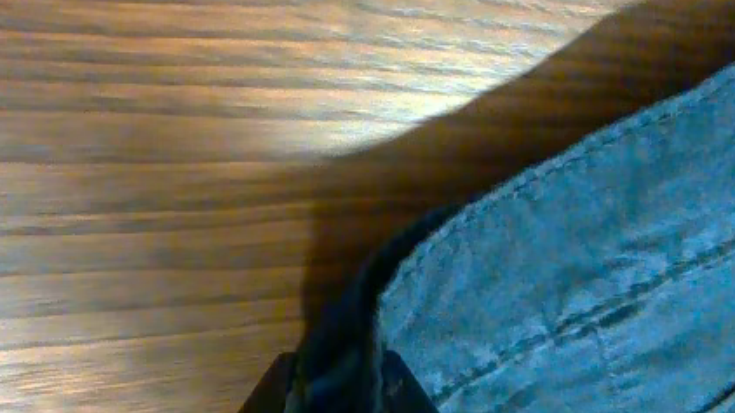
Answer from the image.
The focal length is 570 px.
How far from the camera would you say the point at [195, 321] is in mm? 94 millimeters
What's the distance to the point at [608, 324] from the camera position in mm? 117 millimeters
Now determine: the point at [399, 359] or the point at [107, 49], which is farther from the camera? the point at [399, 359]
Depth estimate for the point at [434, 241], please. Give it in mm. 97 millimeters
